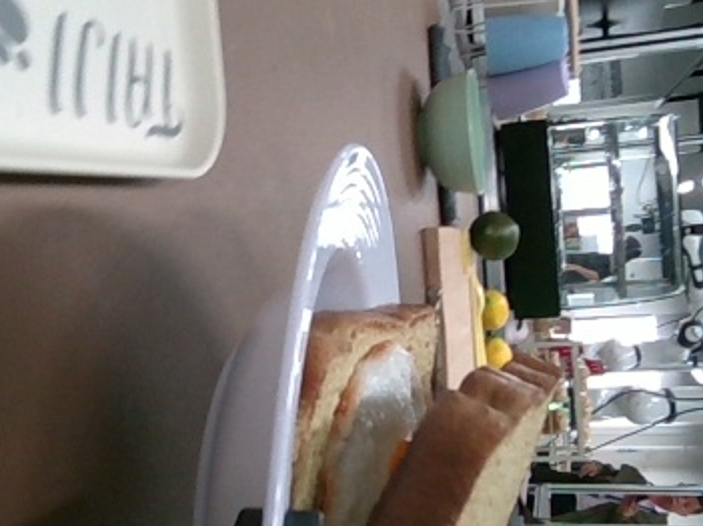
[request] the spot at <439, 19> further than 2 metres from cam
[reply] no
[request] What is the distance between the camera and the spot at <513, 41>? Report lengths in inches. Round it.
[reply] 42 inches
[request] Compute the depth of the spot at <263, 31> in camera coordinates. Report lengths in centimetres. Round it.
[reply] 38 centimetres
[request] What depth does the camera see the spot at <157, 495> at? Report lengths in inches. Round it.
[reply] 10 inches
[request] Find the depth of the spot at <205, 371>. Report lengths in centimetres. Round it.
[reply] 29 centimetres
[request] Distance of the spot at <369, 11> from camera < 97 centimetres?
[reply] yes
